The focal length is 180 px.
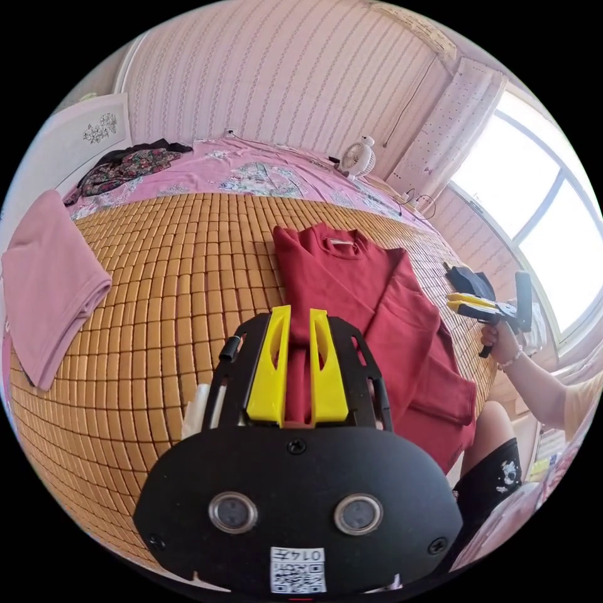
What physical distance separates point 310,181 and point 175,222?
0.608 metres

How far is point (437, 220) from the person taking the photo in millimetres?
1360

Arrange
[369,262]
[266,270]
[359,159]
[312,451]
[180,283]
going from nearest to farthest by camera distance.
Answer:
[312,451] < [180,283] < [266,270] < [369,262] < [359,159]

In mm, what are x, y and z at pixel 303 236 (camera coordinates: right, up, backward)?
(4, 149, -391)

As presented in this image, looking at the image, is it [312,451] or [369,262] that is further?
[369,262]

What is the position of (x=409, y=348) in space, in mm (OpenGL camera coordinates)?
(219, -94, -310)

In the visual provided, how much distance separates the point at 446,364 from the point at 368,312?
0.248 m

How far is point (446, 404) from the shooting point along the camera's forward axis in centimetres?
25.8

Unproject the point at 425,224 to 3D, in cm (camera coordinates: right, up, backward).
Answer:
(86.2, 54.7, -98.9)

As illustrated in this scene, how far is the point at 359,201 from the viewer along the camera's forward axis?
2.385 feet

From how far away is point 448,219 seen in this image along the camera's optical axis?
125.6 cm

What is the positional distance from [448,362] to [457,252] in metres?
1.573

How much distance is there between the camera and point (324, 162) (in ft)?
3.340

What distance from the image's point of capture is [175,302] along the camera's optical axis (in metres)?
0.234

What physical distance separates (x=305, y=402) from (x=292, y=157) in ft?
4.058

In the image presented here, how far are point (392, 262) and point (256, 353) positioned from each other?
19.77 inches

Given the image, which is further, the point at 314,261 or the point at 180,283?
the point at 314,261

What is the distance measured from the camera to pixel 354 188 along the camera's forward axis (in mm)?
819

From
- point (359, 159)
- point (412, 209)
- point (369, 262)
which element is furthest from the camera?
point (412, 209)

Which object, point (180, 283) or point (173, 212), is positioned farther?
point (173, 212)

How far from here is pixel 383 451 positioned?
4.0cm

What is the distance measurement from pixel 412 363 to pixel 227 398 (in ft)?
1.132

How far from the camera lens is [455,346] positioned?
0.382m
